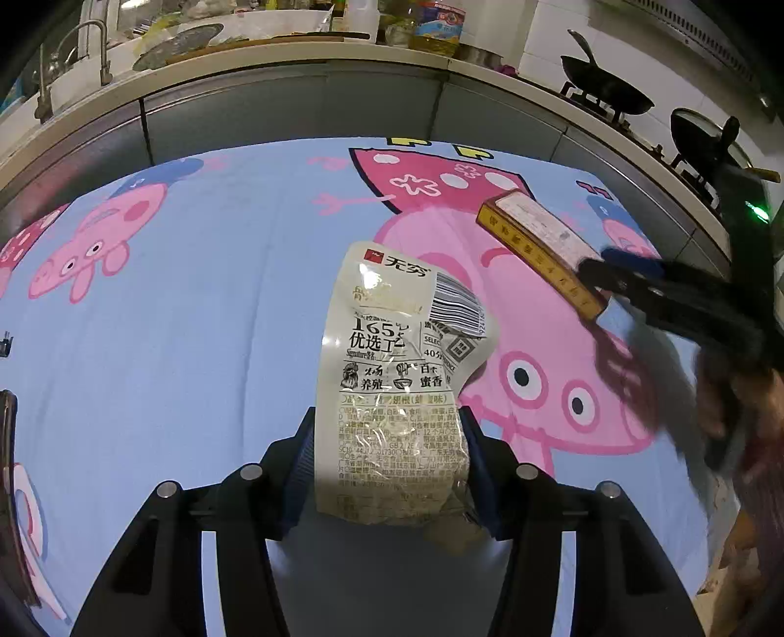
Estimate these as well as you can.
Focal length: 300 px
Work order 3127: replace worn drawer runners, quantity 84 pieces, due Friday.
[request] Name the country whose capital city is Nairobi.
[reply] Kenya.
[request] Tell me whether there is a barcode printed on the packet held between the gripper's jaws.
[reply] Yes, there is.
[request] Could a parallel gripper set to 1 inch close around the white printed snack wrapper @ <392, 353>? Answer yes or no.
[reply] no
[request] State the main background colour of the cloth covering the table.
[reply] The cloth's background is light blue.
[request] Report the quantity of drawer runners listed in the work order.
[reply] The work order lists 84 pieces.
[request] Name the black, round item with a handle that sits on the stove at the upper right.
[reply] A frying pan.
[request] Which one is less deep in the scene, the white printed snack wrapper @ <392, 353> or the blue cloth @ <196, 319>?
[reply] the white printed snack wrapper
